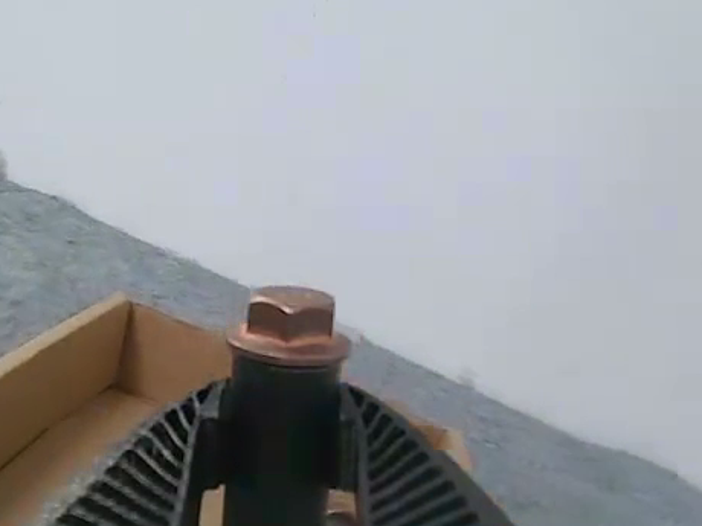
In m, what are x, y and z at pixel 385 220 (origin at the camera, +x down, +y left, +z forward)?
(-0.025, -0.020, 0.401)

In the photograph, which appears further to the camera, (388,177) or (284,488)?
(388,177)

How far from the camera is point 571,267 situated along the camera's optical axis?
0.39 metres

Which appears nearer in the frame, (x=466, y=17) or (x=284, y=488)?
(x=284, y=488)

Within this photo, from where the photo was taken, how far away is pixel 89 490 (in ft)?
0.29

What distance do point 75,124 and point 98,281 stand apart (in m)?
0.10

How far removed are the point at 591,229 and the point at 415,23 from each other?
14.4 centimetres

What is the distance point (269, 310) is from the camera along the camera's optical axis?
113mm

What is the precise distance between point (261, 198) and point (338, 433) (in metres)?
0.30

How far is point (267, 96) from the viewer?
0.38m

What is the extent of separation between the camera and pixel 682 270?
0.38 metres

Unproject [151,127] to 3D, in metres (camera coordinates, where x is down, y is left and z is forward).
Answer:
(-0.082, 0.120, 0.407)

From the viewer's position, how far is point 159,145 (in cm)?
41.0

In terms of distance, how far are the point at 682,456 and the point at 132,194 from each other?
37.1 cm

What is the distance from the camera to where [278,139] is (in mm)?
393

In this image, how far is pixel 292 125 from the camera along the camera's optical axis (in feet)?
1.27

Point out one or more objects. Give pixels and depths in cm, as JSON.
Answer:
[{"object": "sleeve", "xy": [278, 474], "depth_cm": 11.4}, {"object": "sleeved bolt", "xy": [289, 328], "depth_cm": 11.2}]
